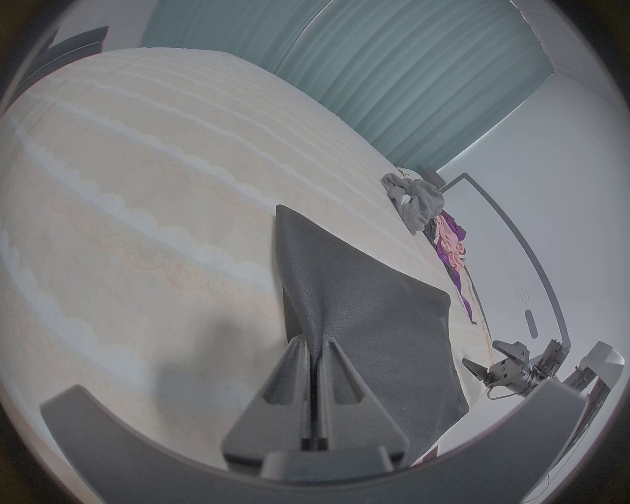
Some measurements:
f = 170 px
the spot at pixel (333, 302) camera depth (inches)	5
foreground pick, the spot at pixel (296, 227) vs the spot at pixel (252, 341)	spot at pixel (252, 341)
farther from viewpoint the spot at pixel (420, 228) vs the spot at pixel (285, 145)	spot at pixel (420, 228)
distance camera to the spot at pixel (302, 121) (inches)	15
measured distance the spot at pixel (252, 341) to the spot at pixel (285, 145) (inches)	10
